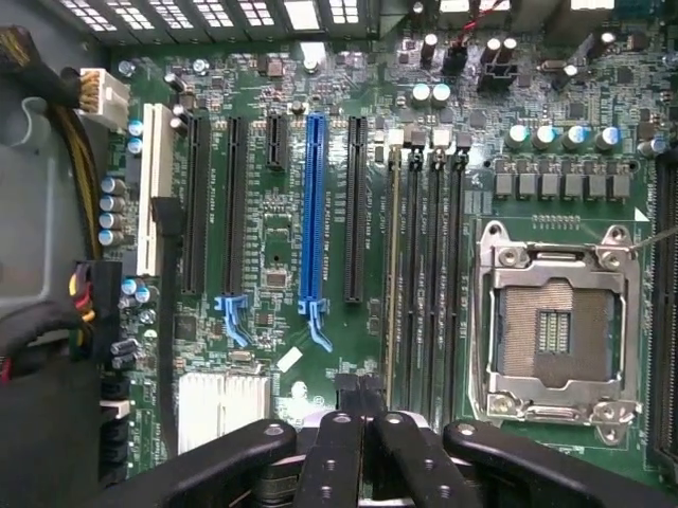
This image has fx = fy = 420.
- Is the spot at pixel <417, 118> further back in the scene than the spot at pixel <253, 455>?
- Yep
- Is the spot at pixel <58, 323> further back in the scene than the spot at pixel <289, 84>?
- Nope
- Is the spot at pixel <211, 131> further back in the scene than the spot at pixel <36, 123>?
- Yep
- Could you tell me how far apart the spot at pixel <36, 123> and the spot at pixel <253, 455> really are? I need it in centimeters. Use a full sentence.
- The actual distance between the spot at pixel <36, 123> and the spot at pixel <253, 455> is close to 17.4 cm.
